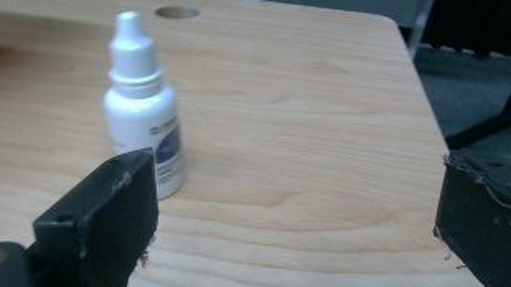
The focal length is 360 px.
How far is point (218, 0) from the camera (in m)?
0.454
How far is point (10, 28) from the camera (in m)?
0.341
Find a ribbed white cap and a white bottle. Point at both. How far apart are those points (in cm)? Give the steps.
Ribbed white cap: pixel (137, 70), depth ≈ 14.2 cm
White bottle: pixel (139, 103), depth ≈ 14.7 cm
Difference across the image ≈ 1.3 cm
Depth difference = 14.7 - 14.2 = 0.5 cm
Straight-line distance = sqrt(difference across the image^2 + depth difference^2) = sqrt(1.3^2 + 0.5^2) = 1.4 cm
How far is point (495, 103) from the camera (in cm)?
127.5
